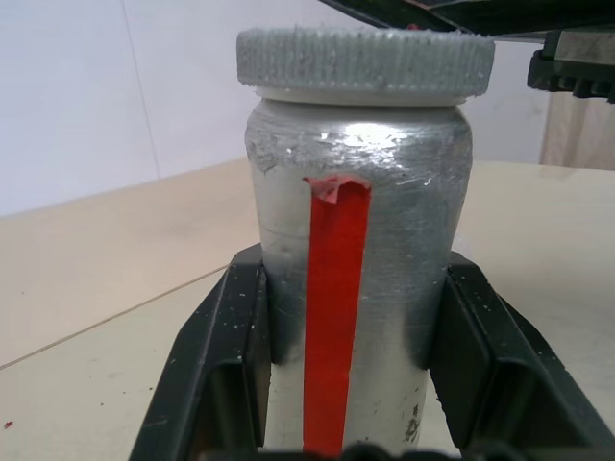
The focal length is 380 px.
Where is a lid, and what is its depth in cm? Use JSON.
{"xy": [365, 60], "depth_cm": 5.6}
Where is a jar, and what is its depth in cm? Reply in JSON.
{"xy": [356, 279], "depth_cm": 6.4}
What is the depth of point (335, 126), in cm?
6.1
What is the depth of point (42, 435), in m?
0.180
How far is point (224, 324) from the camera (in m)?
0.064
